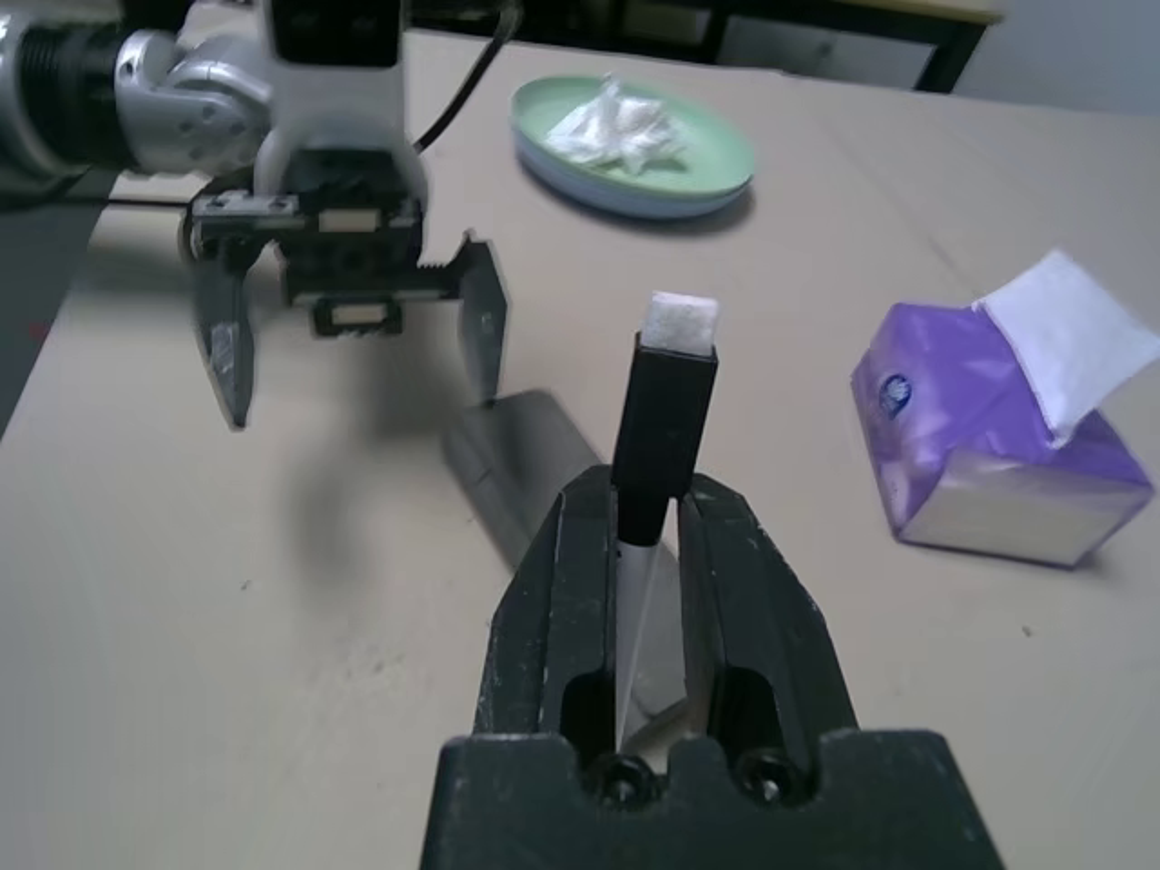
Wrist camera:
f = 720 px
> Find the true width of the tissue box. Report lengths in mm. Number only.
90
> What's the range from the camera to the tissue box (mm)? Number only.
316
